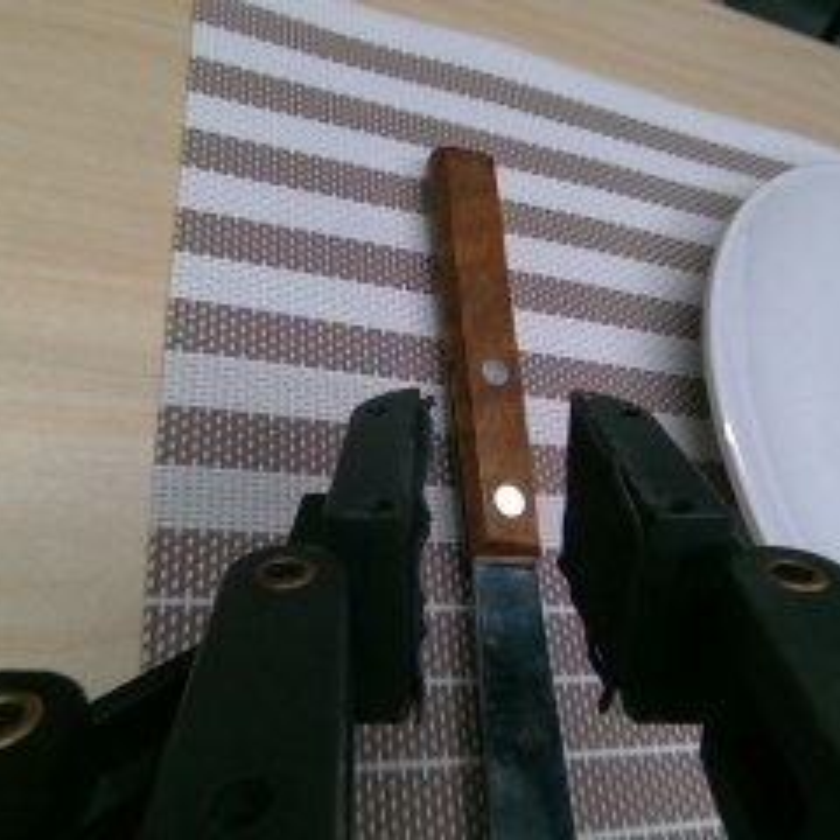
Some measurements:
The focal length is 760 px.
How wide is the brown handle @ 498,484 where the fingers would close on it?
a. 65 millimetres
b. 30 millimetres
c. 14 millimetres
c.
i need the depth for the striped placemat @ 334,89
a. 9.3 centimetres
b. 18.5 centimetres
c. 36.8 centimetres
b.
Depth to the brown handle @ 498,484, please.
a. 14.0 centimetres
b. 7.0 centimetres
a.
